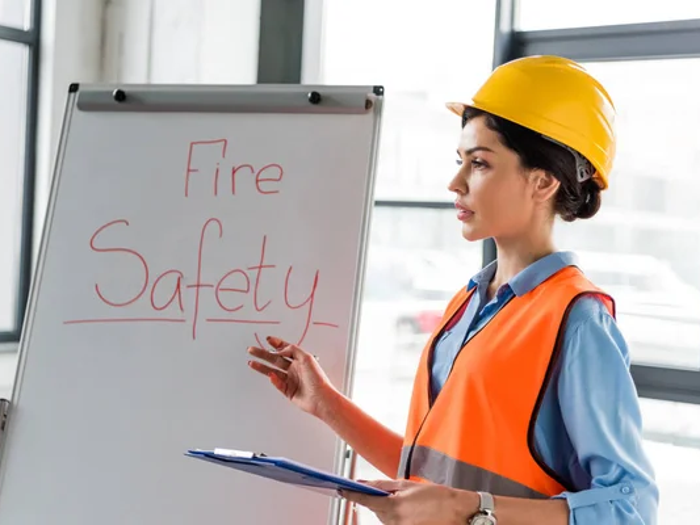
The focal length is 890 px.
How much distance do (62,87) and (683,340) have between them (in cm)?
208

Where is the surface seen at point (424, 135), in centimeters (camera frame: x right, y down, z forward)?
(23, -39, 274)

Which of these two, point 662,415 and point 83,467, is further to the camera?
point 662,415

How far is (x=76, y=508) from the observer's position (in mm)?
1736

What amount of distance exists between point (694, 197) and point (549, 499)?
138 centimetres

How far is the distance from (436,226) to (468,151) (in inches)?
52.3

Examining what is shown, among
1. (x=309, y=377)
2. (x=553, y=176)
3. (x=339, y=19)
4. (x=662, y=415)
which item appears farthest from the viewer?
(x=339, y=19)

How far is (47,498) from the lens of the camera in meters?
1.75

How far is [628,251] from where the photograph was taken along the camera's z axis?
2.44 m

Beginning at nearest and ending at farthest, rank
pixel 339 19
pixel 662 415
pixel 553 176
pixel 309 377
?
1. pixel 553 176
2. pixel 309 377
3. pixel 662 415
4. pixel 339 19

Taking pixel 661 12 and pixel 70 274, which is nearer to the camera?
pixel 70 274

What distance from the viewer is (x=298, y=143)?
1.75 m

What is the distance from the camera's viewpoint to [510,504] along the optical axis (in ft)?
3.92

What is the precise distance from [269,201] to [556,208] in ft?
1.92

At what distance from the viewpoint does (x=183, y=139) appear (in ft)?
6.08

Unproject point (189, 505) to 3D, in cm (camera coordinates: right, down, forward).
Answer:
(-30, 45, 166)

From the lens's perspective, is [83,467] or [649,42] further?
[649,42]

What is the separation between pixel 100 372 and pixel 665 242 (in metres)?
1.49

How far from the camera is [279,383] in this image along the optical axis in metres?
1.63

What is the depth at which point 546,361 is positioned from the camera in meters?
1.25

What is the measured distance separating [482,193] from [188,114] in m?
0.76

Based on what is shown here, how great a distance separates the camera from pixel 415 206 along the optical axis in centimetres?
275

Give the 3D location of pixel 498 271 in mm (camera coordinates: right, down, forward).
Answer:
(247, 14, 1489)
